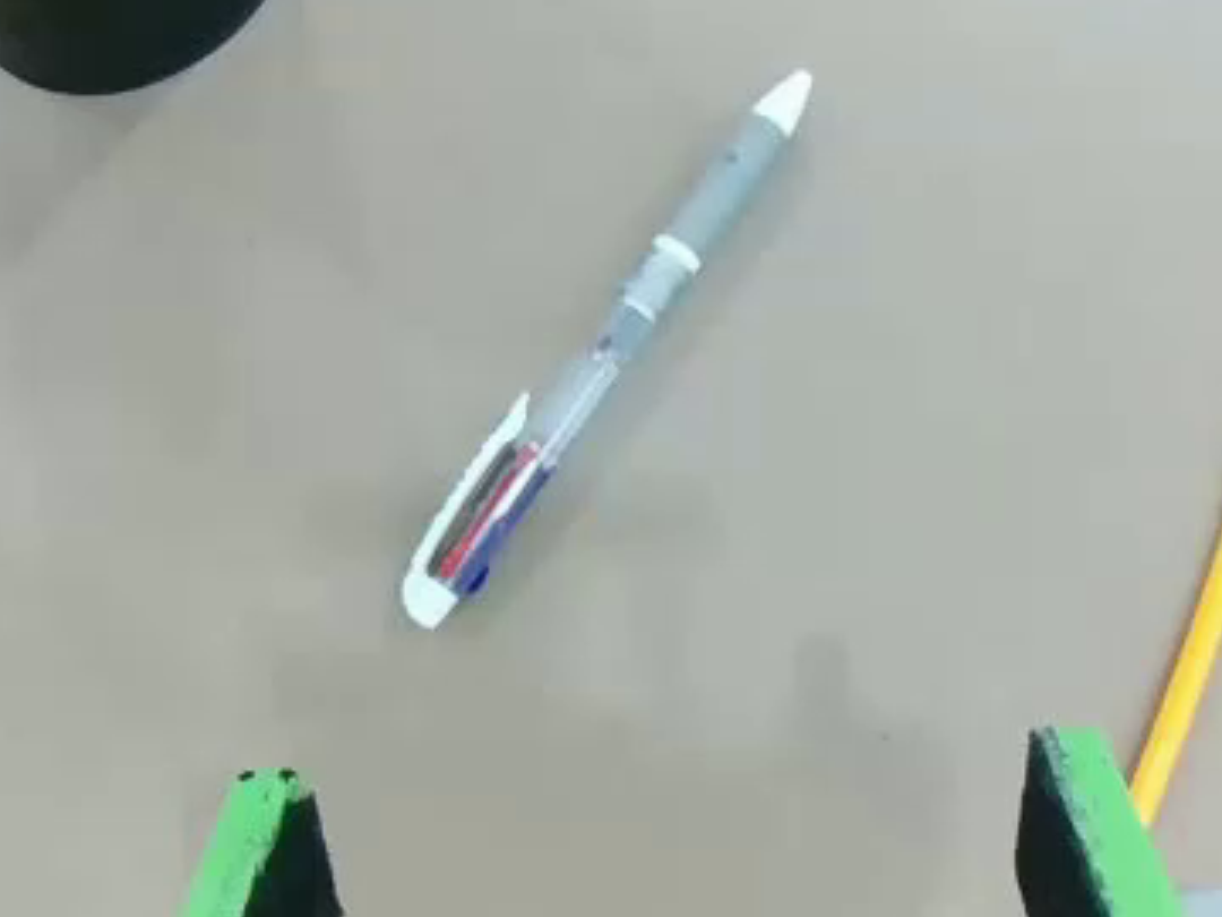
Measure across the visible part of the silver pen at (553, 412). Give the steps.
Real size ≈ 13.9 cm
Edge pixels: (412, 615), (790, 75)
Apparent size = sqrt((790 - 412)^2 + (615 - 75)^2) = 659 px
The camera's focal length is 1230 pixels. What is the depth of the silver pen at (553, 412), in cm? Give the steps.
Distance from the camera = focal length * real size / apparent size = 1230 * 13.9 / 659 = 25.9 cm
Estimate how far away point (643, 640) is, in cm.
24.9
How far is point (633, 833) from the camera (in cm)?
24.5
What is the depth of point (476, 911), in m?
0.240
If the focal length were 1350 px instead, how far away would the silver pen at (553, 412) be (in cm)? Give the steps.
Distance from the camera = focal length * real size / apparent size = 1350 * 13.9 / 659 = 28.5 cm
